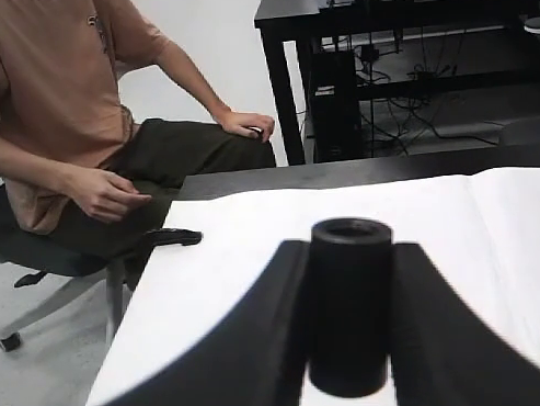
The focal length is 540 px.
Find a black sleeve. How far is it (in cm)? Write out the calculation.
Position in the image: (349, 318)
Opposite edges: (343, 397), (351, 219)
Span in the image = √((351 - 343)² + (397 - 219)²) = 178 px
Real span ≈ 3.6 cm
Depth = focal length · real span / span in the image = 540 · 3.6 / 178 = 10.9 cm
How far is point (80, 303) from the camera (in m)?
1.627
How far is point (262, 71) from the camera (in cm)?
294.5
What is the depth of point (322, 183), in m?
0.765
